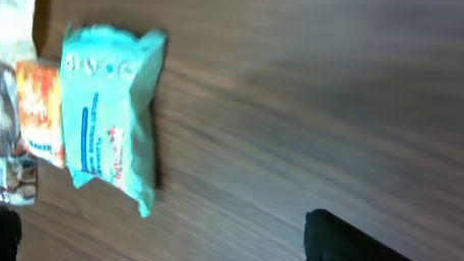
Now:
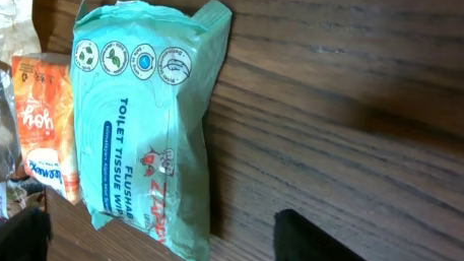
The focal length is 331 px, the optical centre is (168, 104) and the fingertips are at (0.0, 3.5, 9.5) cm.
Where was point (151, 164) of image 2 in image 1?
[113, 135]
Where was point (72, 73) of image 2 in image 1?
[61, 75]
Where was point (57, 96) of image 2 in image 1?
[50, 91]
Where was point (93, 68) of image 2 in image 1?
[76, 72]
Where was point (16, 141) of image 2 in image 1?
[15, 125]
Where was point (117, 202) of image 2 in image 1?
[91, 162]
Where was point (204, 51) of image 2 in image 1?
[146, 62]
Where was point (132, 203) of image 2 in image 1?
[101, 162]
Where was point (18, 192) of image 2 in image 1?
[16, 166]
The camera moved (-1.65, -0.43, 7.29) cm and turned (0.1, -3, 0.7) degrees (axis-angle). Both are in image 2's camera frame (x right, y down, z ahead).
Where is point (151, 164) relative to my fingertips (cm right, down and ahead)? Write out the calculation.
Same point in image 1: (113, 135)
Lens distortion: small
With the camera's turn undone = (113, 135) rotated by (-0.1, 3, -0.7) degrees = (131, 136)
Disparity in y = 136 − 164 = -28 px
Pixels from centre = 136 − 104 = 32 px
Depth = (focal length × move down − pixels from centre × move ahead) ÷ disparity = (331 × (-0.43) − 32 × 7.29) ÷ (-28) = (-142.33 − 233.28) ÷ (-28) = -375.61 ÷ (-28) = 13.4 cm
Right of the camera = (x − centre x) × depth ÷ focal length = (151 − 168) × 13.4 ÷ 331 = -0.7 cm
Down from the camera = (y − centre y) × depth ÷ focal length = (164 − 104) × 13.4 ÷ 331 = 2.4 cm
Offset = (right, down, depth) − fingertips = (-0.7, 2.4, 13.4) − (0.0, 3.5, 9.5) = (-0.7, -1.1, 3.9) cm
Between the fingers? no
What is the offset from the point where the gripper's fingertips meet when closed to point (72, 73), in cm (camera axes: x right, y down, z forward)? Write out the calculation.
Same point in image 1: (61, 75)
Lens distortion: small
With the camera's turn undone = (61, 75) rotated by (-0.1, 3, -0.7) degrees = (80, 77)
Disparity in x = 80 − 72 = 8 px, too small to triangulate
Depth by eye ≈ 15.3 cm
Right of the camera = (x − centre x) × depth ÷ focal length = (72 − 168) × 15.3 ÷ 331 = -4.4 cm
Down from the camera = (y − centre y) × depth ÷ focal length = (73 − 104) × 15.3 ÷ 331 = -1.4 cm
Offset = (right, down, depth) − fingertips = (-4.4, -1.4, 15.3) − (0.0, 3.5, 9.5) = (-4.4, -4.9, 5.8) cm
Between the fingers? no
